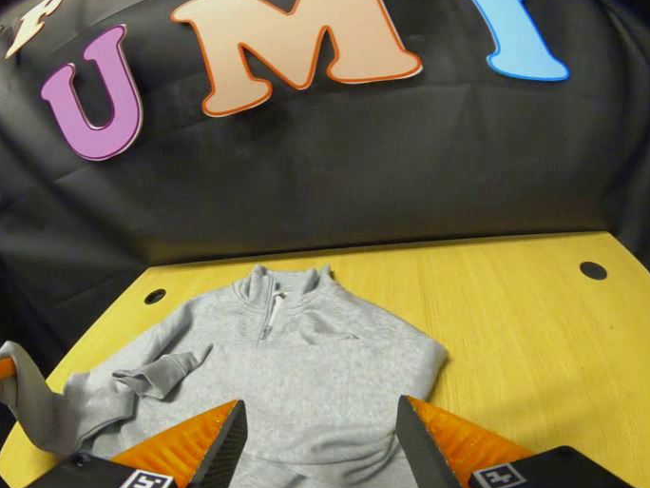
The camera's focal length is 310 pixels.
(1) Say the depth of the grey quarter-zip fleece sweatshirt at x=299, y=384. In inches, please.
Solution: 11.9
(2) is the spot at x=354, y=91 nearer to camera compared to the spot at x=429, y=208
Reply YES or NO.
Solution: YES
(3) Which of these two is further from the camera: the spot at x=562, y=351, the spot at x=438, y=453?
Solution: spot at x=562, y=351
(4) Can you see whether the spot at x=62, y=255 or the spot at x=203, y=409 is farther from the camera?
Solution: spot at x=62, y=255
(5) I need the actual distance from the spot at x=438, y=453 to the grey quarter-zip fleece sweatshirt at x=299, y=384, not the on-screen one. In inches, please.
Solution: 9.9
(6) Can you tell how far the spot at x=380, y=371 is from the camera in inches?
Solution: 11.0
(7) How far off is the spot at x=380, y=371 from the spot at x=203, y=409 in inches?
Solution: 8.8
